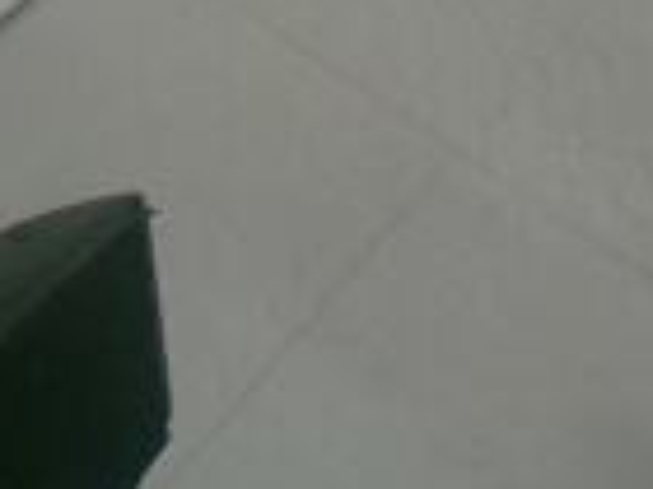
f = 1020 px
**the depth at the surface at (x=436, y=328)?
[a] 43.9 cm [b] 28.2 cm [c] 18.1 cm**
[c]

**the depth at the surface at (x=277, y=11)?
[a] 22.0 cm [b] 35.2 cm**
[a]

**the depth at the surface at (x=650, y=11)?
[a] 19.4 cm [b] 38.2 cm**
[a]

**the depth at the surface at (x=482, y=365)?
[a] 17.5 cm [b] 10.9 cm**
[a]

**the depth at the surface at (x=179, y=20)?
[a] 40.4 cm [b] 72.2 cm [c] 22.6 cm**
[c]

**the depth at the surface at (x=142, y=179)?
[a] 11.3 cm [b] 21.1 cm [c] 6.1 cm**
[b]

